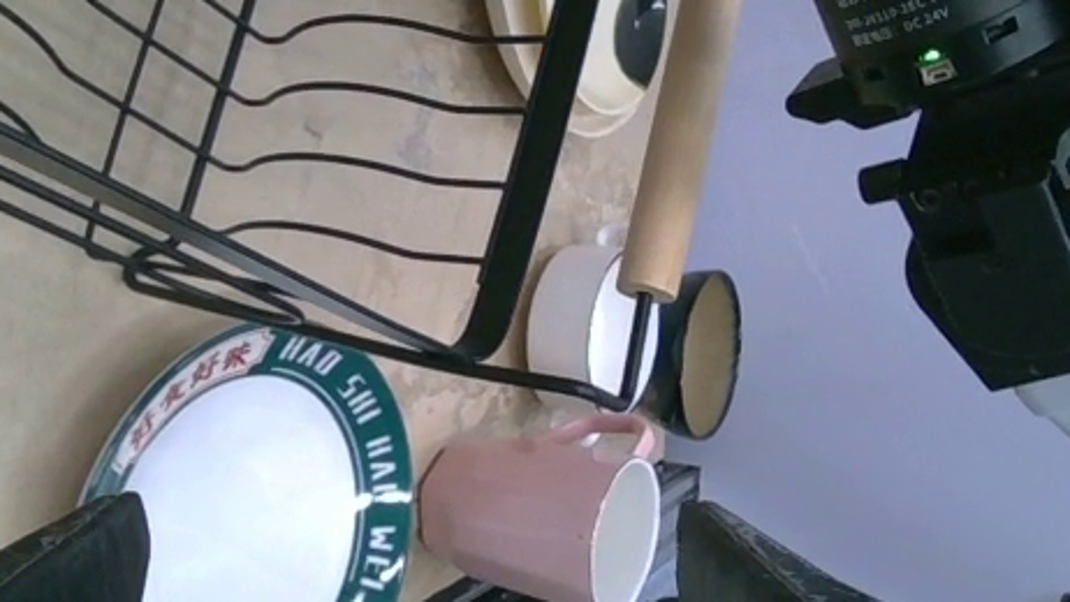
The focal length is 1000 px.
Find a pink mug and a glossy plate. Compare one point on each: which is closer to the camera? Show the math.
Pink mug: pixel (536, 505), depth ≈ 49.8 cm
Glossy plate: pixel (258, 448), depth ≈ 43.0 cm
Depths: 43.0 < 49.8
Closer: glossy plate
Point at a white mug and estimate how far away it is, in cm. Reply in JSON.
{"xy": [584, 313], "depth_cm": 58.6}
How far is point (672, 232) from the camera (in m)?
0.294
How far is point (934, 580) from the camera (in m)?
0.790
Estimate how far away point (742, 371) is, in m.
0.858
